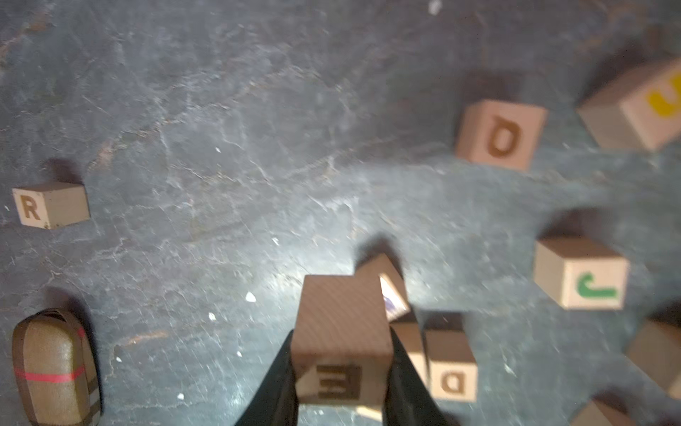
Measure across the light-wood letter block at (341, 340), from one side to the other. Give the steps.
Real span ≈ 3.2 cm
Opposite edges: (292, 340), (391, 340)
Span in the image = 391 - 292 = 99 px
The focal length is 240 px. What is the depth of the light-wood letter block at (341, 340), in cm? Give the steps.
Distance from the camera = focal length × real span / span in the image = 240 × 3.2 / 99 = 7.8 cm
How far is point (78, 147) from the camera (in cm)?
20.7
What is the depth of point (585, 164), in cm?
14.7
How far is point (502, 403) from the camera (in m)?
0.20
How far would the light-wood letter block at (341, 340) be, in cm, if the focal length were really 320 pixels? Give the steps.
Distance from the camera = focal length × real span / span in the image = 320 × 3.2 / 99 = 10.3 cm
